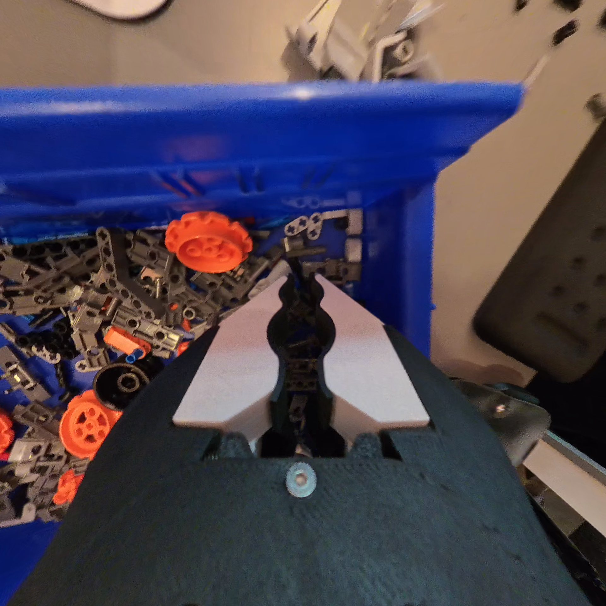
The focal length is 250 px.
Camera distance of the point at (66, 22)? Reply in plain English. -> Measured from the camera, the point at (66, 22) is 12.1 centimetres away.
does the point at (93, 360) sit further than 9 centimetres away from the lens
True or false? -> True.
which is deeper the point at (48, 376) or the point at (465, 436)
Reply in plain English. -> Given the point at (48, 376) and the point at (465, 436), the farther one from the lens is the point at (48, 376).
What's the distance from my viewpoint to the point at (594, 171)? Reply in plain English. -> From the lens, the point at (594, 171) is about 16.2 centimetres away.
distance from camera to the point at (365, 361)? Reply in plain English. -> The camera depth at the point at (365, 361) is 8.0 centimetres.
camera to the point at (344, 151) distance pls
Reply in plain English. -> From the lens, the point at (344, 151) is about 6.9 centimetres away.
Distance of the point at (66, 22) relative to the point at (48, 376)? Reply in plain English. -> As the crow flies, the point at (48, 376) to the point at (66, 22) is 18.5 centimetres.
